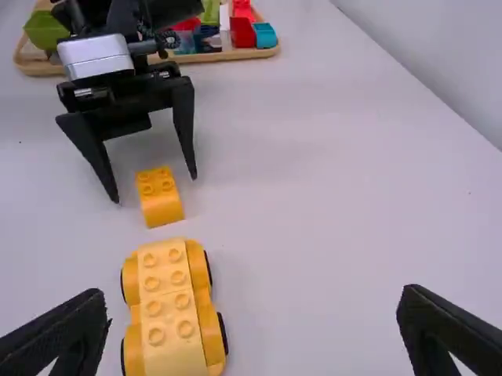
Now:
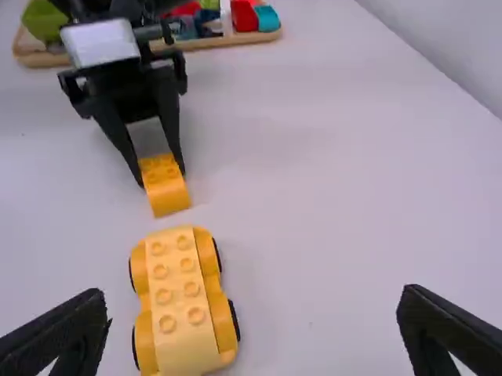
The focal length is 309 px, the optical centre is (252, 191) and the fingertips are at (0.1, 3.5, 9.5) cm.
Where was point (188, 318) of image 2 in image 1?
[177, 331]
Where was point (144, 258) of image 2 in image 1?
[136, 270]
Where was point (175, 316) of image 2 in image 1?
[164, 328]
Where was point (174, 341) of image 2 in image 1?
[162, 355]
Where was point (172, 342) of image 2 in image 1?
[160, 355]
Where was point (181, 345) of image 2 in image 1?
[169, 358]
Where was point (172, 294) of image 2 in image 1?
[162, 306]
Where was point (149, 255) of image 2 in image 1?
[141, 267]
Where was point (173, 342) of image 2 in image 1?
[162, 355]
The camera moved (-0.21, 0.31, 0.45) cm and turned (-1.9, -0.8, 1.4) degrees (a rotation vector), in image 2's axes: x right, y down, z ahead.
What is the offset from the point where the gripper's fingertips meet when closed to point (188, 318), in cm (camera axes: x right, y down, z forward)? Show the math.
Same point in image 1: (177, 331)
Lens distortion: small
Without the rotation = (177, 331) rotated by (1.9, 0.8, -1.4) degrees = (186, 320)
Disparity in x = 186 - 188 = -2 px, too small to triangulate
Depth ≈ 16.9 cm
Right of the camera = (x - centre x) × depth / focal length = (188 - 252) × 16.9 / 309 = -3.5 cm
Down from the camera = (y - centre y) × depth / focal length = (318 - 191) × 16.9 / 309 = 6.9 cm
Offset = (right, down, depth) - fingertips = (-3.5, 6.9, 16.9) - (0.1, 3.5, 9.5) = (-3.6, 3.4, 7.4) cm
Would the fingertips close on that exact spot? no
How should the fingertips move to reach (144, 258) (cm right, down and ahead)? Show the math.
Same point in image 1: (136, 270)
Lens distortion: small
Without the rotation = (136, 270) rotated by (1.9, 0.8, -1.4) degrees = (144, 262)
Disparity in y = 262 - 258 = 4 px, too small to triangulate
Depth ≈ 19.9 cm
Right of the camera = (x - centre x) × depth / focal length = (144 - 252) × 19.9 / 309 = -7.0 cm
Down from the camera = (y - centre y) × depth / focal length = (258 - 191) × 19.9 / 309 = 4.3 cm
Offset = (right, down, depth) - fingertips = (-7.0, 4.3, 19.9) - (0.1, 3.5, 9.5) = (-7.1, 0.8, 10.4) cm
Would the fingertips close on that exact spot? no
